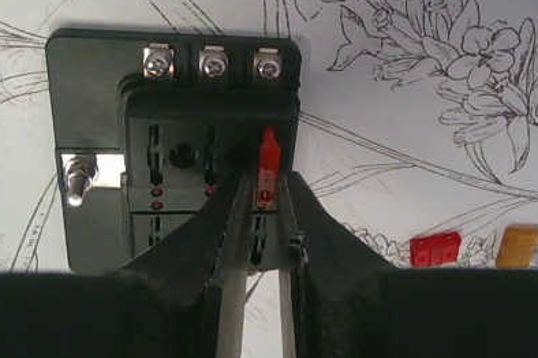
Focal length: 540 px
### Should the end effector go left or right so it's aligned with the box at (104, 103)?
Left.

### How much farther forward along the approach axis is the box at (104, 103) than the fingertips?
~2.0 cm.

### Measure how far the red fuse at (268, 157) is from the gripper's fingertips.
~0.9 cm.

